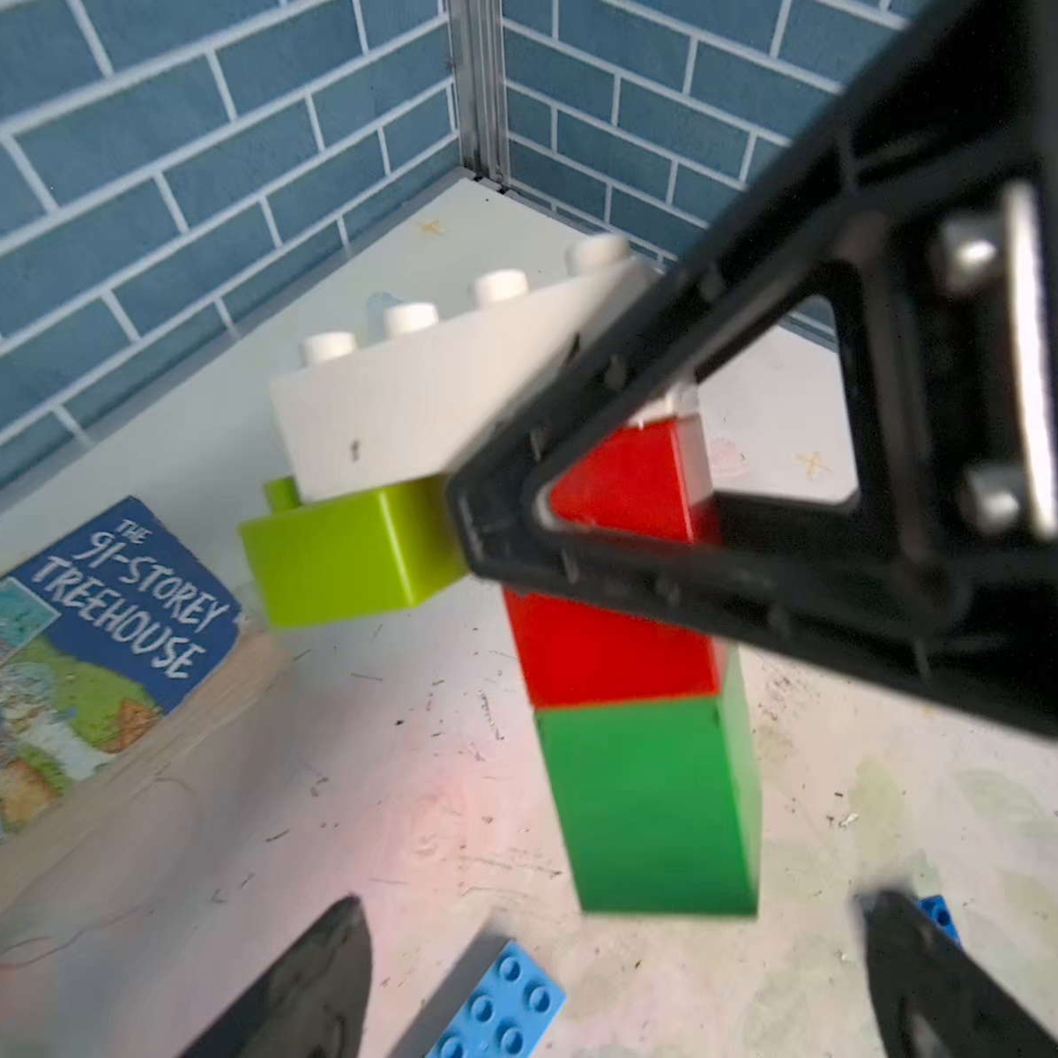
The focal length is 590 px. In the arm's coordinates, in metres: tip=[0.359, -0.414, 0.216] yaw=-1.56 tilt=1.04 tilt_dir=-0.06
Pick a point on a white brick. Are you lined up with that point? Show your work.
White brick: at (413, 403)
Going straight down, the gripper lands at: (565, 945)
Offset right in the image: about -0.038 m
Offset up in the image: about 0.066 m
Image right, in the arm's axes = (cos(yaw), sin(yaw)) = (cos(-1.56), sin(-1.56)) = (0.011, -1.000)
Image up, in the arm's axes = (-sin(yaw), cos(yaw)) = (1.000, 0.011)
Move = offset right * image right + offset up * image up = -0.038 * (0.011, -1.000) + 0.066 * (1.000, 0.011) = (0.066, 0.039) m
Target = tip + move = (0.359, -0.414) + (0.066, 0.039) = (0.425, -0.375) m
Length of the move = sqrt(0.066^2 + 0.039^2) = 0.077 m
Lined up (within 0.02 m)? 0.077 >= 0.02, so no
